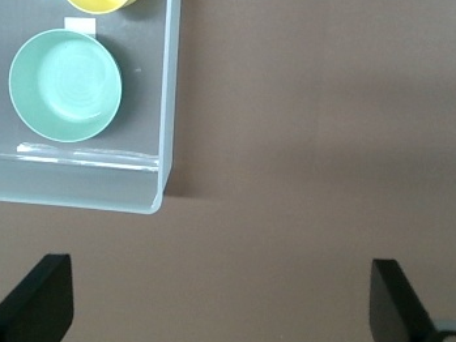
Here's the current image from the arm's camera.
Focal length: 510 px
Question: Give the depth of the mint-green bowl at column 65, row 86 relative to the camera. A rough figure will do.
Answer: 58 cm

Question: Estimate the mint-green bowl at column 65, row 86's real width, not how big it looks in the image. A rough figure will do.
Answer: 12 cm

